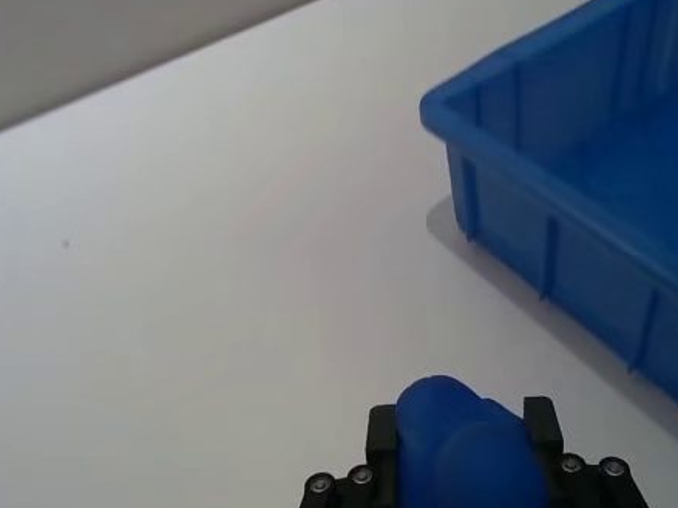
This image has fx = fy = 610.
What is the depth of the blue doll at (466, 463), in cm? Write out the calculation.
True size ≈ 3.5 cm
Opposite edges: (397, 465), (540, 461)
Apparent size = √((540 − 397)² + (465 − 461)²) = 143 px
Depth = focal length × true size ÷ apparent size = 610 × 3.5 ÷ 143 = 14.9 cm
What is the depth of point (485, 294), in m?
0.267
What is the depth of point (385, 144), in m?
0.346
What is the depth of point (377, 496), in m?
0.146
